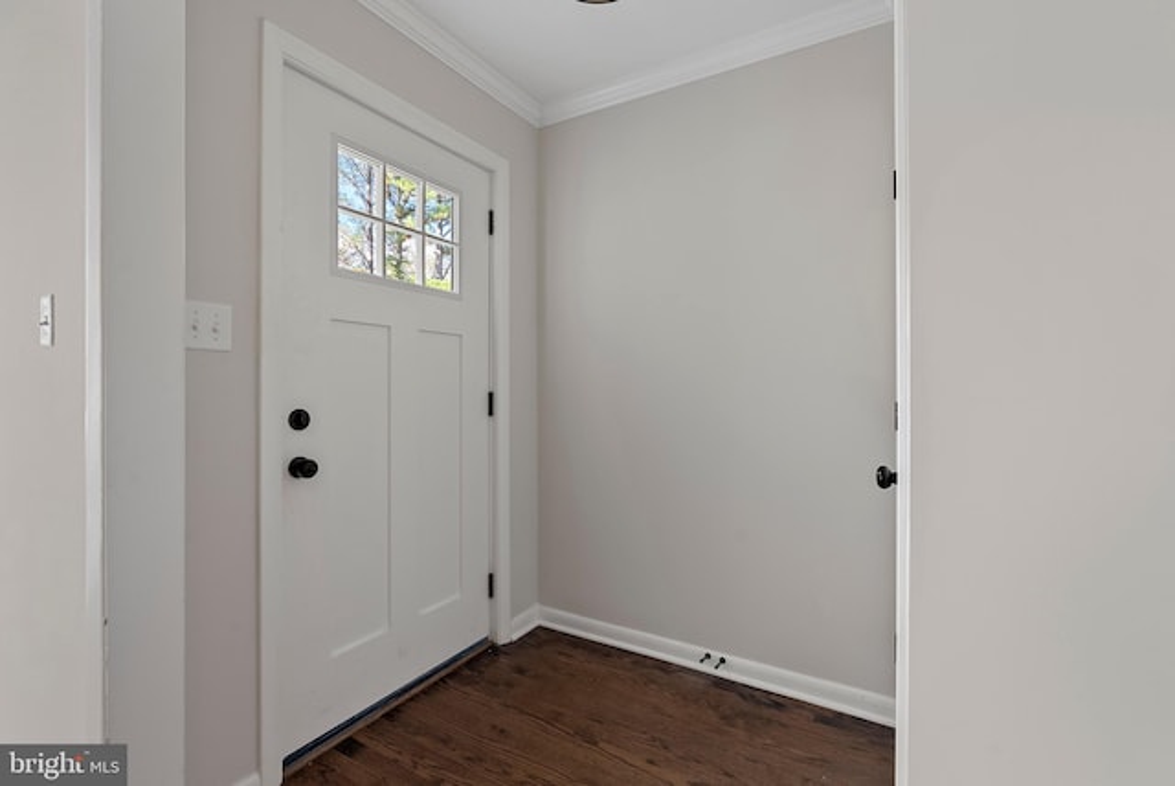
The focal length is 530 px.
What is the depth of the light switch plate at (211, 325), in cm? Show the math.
Endpoints: (208, 301), (208, 350)
Real span ≈ 12.6 cm
Span in the image = 350 - 301 = 49 px
Distance = focal length × real span / span in the image = 530 × 12.6 / 49 = 136.3 cm
